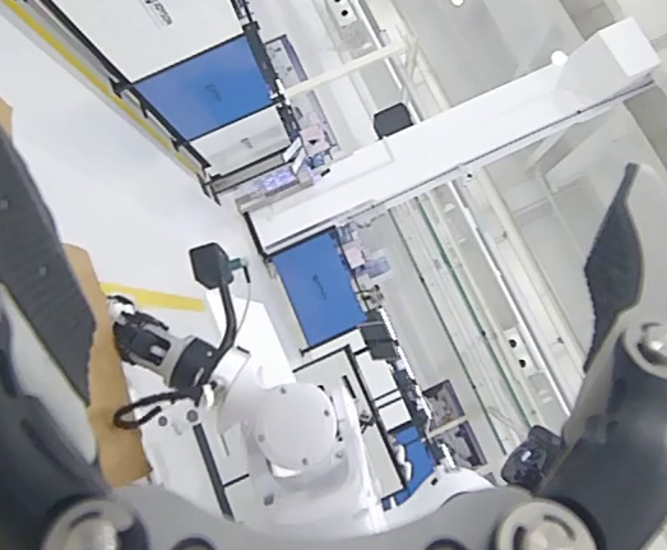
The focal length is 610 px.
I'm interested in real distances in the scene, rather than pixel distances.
Based on this photo, what's the distance between point (443, 147) and point (482, 134)? Round it.
=> 0.4m.
Based on this photo, what's the distance between point (265, 172) and point (315, 461)? Round it.
=> 5.8m.
Based on this photo, what's the distance between point (392, 27) and point (179, 276)? Round it.
=> 4.6m.
Which has more distance from the camera: point (482, 134) or point (315, 461)?
=> Point (482, 134).
Of the two, point (265, 172) and point (392, 27), which is closest to the camera?
=> Point (265, 172).
Compare point (179, 276) with point (124, 24): which one is closer to the camera?
=> Point (124, 24).
Work out how far point (443, 147) is from the camera's viewpoint. Round it.
=> 5.7m.
